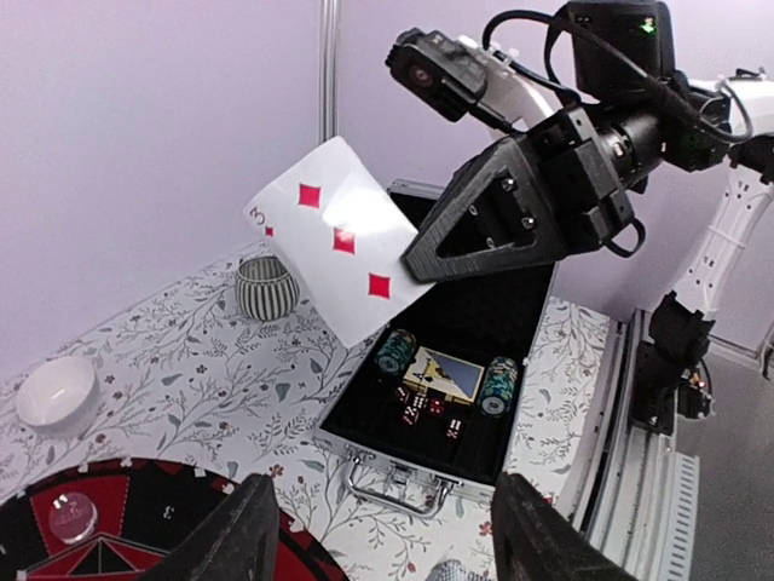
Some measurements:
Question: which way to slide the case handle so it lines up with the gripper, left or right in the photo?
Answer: left

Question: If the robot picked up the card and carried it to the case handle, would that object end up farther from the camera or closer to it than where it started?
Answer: farther

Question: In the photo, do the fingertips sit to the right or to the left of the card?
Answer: right

